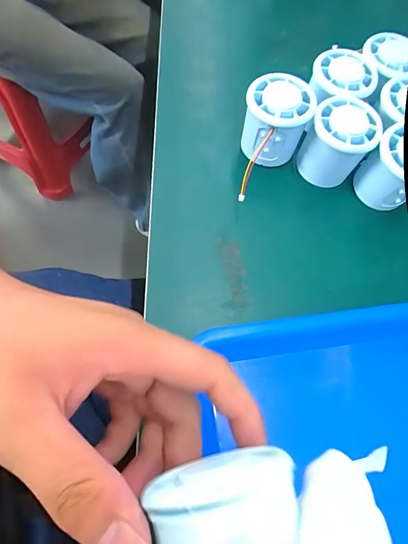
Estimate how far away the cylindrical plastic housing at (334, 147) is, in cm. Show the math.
Edges: (357, 98), (319, 187)
Actual size ≈ 8.6 cm
Size in pixels = sqrt((357 - 319)^2 + (187 - 98)^2) = 97 px
Focal length ≈ 360 px
Depth = focal length * actual size / size in pixels = 360 * 8.6 / 97 = 31.9 cm
